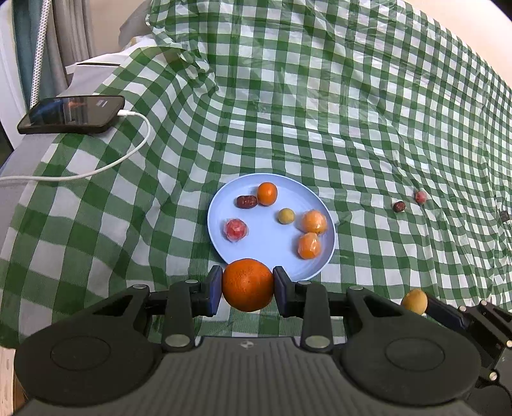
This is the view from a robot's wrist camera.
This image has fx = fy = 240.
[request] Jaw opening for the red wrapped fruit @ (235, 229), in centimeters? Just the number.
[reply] 3.3
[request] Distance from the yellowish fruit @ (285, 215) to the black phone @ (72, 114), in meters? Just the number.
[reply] 0.341
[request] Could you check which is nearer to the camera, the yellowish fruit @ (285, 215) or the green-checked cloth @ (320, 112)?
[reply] yellowish fruit
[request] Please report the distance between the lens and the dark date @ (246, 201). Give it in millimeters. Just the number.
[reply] 373
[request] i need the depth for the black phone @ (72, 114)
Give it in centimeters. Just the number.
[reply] 22.1
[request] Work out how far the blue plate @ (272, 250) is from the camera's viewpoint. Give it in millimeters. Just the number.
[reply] 347
